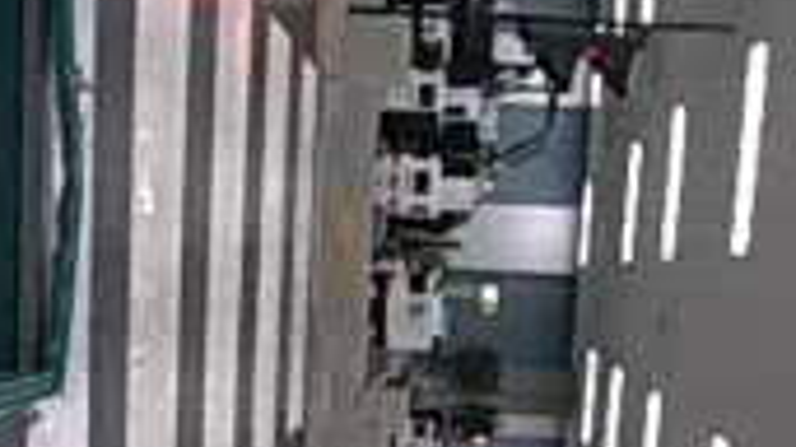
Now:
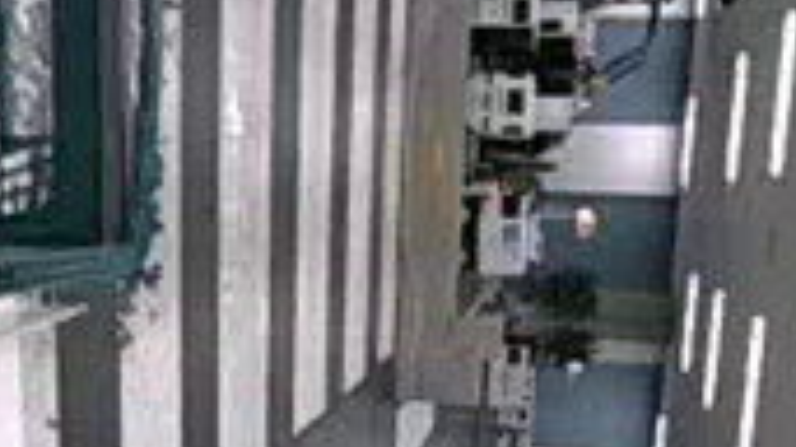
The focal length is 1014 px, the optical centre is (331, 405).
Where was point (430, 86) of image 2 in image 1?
[339, 164]
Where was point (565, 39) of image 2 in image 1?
[469, 124]
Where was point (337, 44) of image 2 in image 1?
[249, 125]
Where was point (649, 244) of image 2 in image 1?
[550, 320]
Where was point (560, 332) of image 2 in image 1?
[464, 407]
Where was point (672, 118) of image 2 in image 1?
[571, 201]
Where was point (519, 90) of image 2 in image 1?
[424, 172]
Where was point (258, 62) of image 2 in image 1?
[171, 143]
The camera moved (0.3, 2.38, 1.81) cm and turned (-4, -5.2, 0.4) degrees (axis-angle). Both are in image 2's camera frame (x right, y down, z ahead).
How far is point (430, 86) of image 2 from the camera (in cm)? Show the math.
Same point in image 1: (339, 164)
Lens distortion: small
With the camera's turn undone = (339, 164) rotated by (4, 5.2, -0.4) degrees = (430, 86)
Parallax in x = 430 − 430 = 0 px, too small to triangulate
Estimated depth ≈ 684.6 cm
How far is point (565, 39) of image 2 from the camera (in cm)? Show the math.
Same point in image 1: (469, 124)
Lens distortion: small
With the camera's turn undone = (469, 124) rotated by (4, 5.2, -0.4) degrees = (566, 39)
Parallax in x = 566 − 565 = 1 px, too small to triangulate
Estimated depth ≈ 908.7 cm
